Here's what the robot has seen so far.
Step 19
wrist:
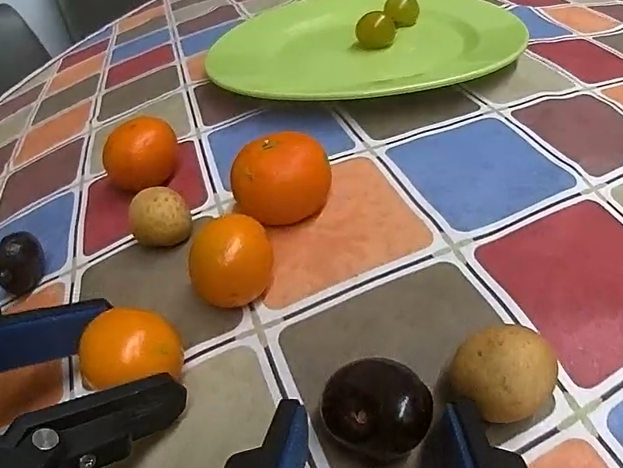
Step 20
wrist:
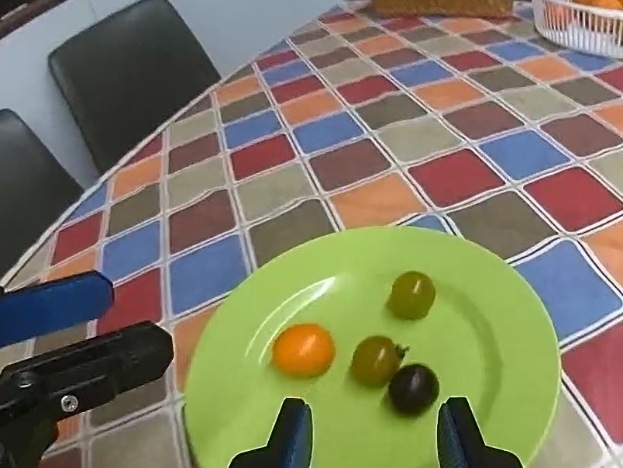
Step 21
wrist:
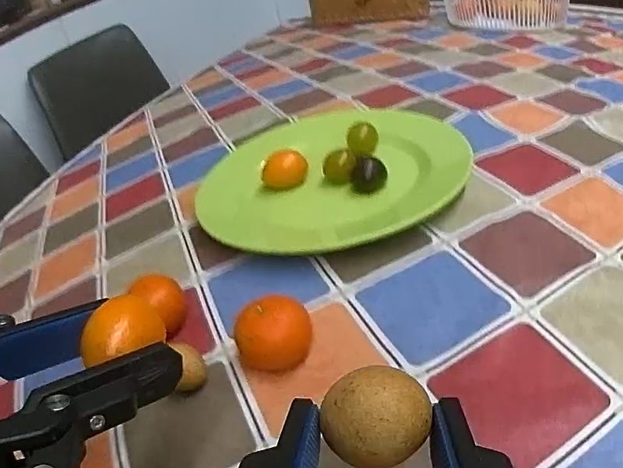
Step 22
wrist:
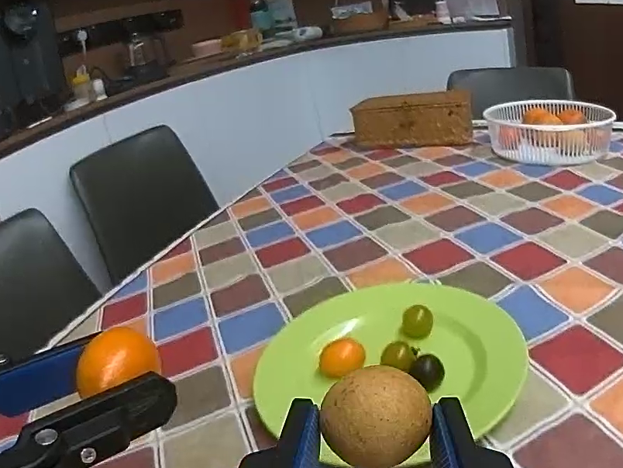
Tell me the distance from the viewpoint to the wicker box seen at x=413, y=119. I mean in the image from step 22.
37.5 in.
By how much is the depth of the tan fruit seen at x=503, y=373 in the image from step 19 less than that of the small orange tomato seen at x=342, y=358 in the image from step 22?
10.1 in.
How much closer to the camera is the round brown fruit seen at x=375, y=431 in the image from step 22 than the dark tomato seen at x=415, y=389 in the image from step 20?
5.3 in.
